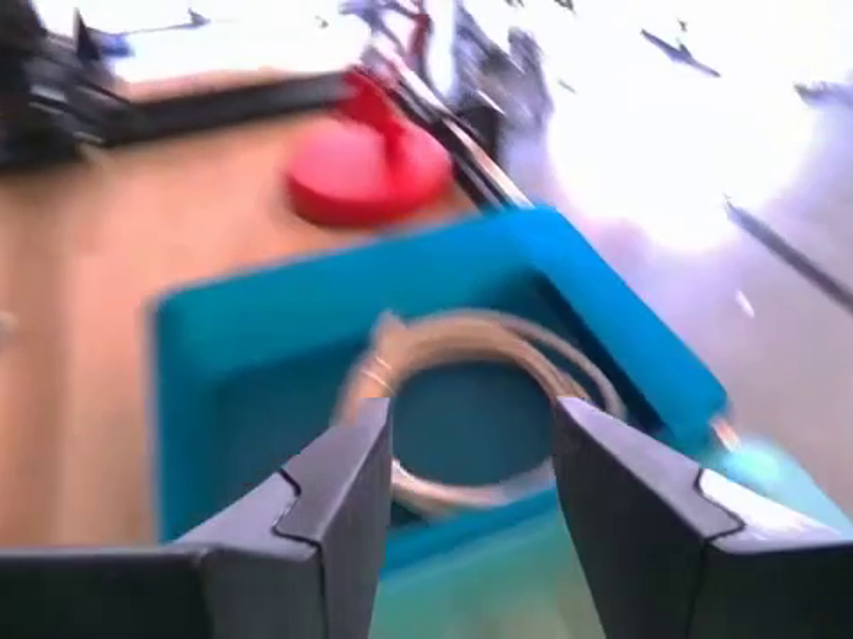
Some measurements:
L/R offset to the blue bin at (262, 334) from the tips, in centimeters? Digits only. Use signs: + is right.
Answer:
-11.4
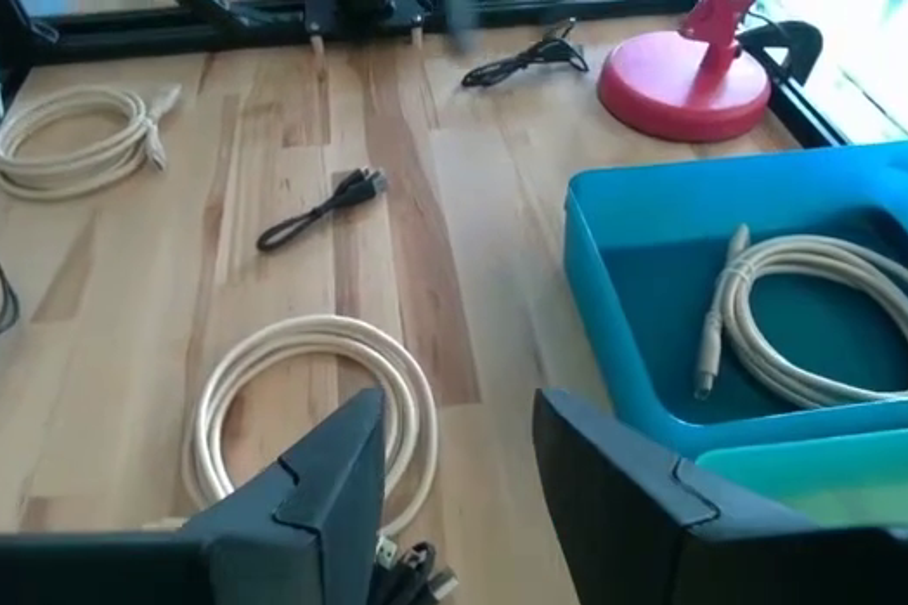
L/R offset to the teal bin at (867, 477) from the tips, in centimeters? Digits only. Positive means right.
Answer:
23.0
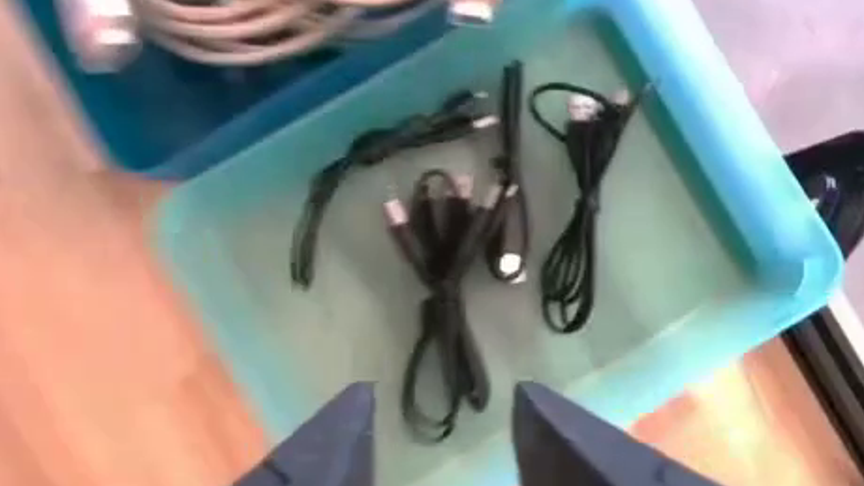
L/R offset to the teal bin at (718, 261) from the tips, in centimeters? Digits only. Count right as positive.
Answer:
16.5
